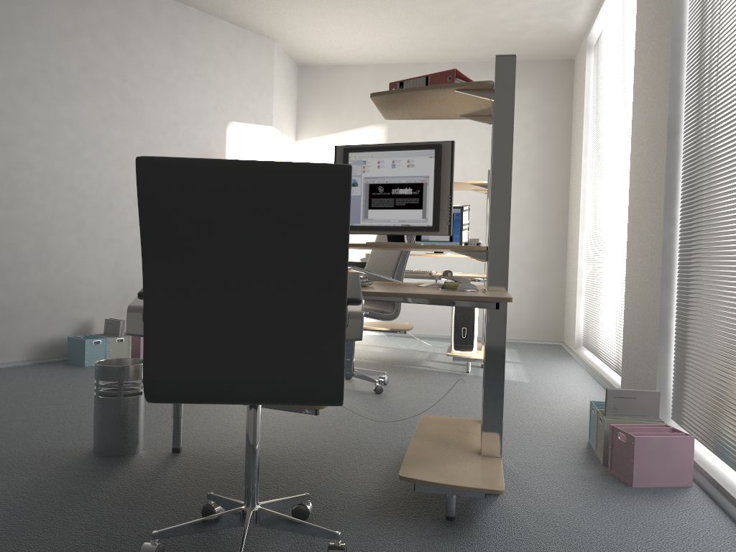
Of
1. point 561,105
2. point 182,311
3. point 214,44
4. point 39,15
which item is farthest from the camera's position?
point 561,105

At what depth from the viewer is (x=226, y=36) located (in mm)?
5899

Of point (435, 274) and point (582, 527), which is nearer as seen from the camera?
point (582, 527)

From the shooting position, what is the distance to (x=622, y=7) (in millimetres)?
4639

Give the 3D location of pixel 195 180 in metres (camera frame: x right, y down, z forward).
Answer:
(-0.39, -0.22, 1.44)

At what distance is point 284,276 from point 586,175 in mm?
4996

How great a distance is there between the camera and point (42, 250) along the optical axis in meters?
4.64

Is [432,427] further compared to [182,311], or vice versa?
[432,427]

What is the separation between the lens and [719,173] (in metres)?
2.64

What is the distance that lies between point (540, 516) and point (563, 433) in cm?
113

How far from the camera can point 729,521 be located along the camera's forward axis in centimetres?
211

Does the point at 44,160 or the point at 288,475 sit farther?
the point at 44,160

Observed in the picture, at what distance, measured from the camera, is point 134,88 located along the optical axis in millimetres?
5176

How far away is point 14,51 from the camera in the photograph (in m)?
4.43

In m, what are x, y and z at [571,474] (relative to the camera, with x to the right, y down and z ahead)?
(0.81, 0.79, 2.53)

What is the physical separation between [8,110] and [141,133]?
3.43ft

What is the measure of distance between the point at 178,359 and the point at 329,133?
19.3 feet

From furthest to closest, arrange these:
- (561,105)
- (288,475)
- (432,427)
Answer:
(561,105), (432,427), (288,475)

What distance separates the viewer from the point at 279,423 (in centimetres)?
317

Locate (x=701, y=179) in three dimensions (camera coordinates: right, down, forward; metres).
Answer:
(1.48, -0.43, 2.84)

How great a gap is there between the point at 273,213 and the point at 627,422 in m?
1.91

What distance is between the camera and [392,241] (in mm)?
2711

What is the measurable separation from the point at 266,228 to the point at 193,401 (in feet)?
1.54
